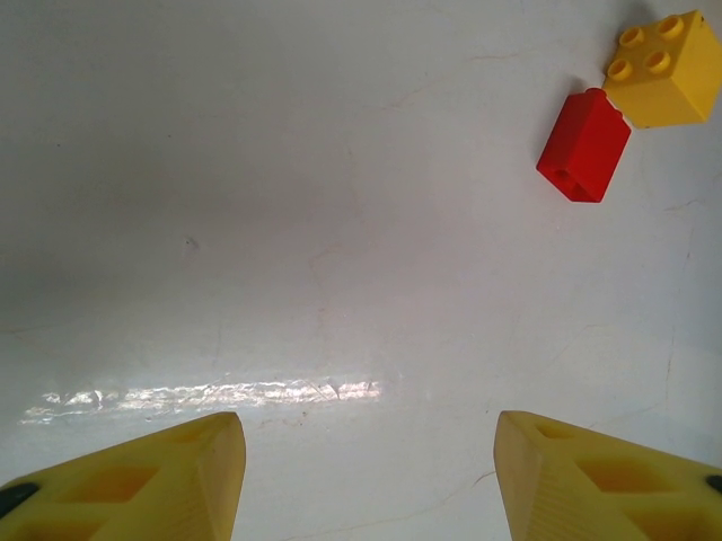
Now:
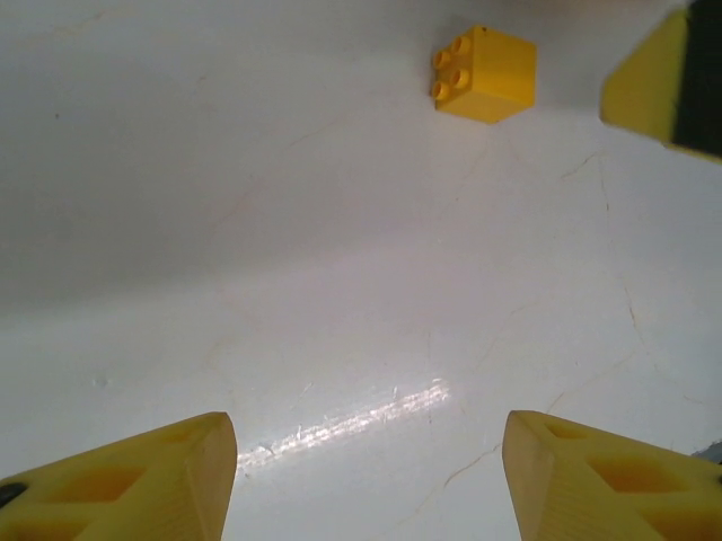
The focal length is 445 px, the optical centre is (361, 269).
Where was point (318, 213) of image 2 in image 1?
[470, 148]
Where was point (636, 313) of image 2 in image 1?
[672, 367]
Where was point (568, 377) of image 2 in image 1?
[604, 408]
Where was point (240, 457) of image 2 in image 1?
[305, 392]
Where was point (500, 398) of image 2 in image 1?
[548, 410]
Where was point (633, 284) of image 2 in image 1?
[679, 338]
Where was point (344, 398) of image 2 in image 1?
[424, 361]
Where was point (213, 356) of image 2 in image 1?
[319, 265]
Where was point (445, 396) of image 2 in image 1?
[507, 391]
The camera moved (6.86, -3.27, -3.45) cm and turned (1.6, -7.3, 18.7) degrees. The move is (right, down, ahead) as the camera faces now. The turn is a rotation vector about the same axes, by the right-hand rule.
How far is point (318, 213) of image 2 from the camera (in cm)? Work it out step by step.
Same point in image 1: (470, 148)
Lens distortion: small
With the camera's turn undone = (470, 148) rotated by (-1.6, 7.3, -18.7) degrees = (486, 119)
Disparity in x = 486 - 318 = 168 px
Pixels from centre = 486 - 361 = 125 px
Depth = (focal length × move right - pixels from centre × move ahead) / disparity = (445 × 6.86 - 125 × (-3.45)) / 168 = (3052.7 - (-431.25)) / 168 = 3483.95 / 168 = 20.7 cm
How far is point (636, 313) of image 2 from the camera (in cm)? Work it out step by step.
Same point in image 1: (672, 367)
Lens distortion: small
With the camera's turn undone = (672, 367) rotated by (-1.6, 7.3, -18.7) degrees = (786, 264)
Disparity in x = 786 - 636 = 150 px
Pixels from centre = 786 - 361 = 425 px
Depth = (focal length × move right - pixels from centre × move ahead) / disparity = (445 × 6.86 - 425 × (-3.45)) / 150 = (3052.7 - (-1466.25)) / 150 = 4518.95 / 150 = 30.1 cm
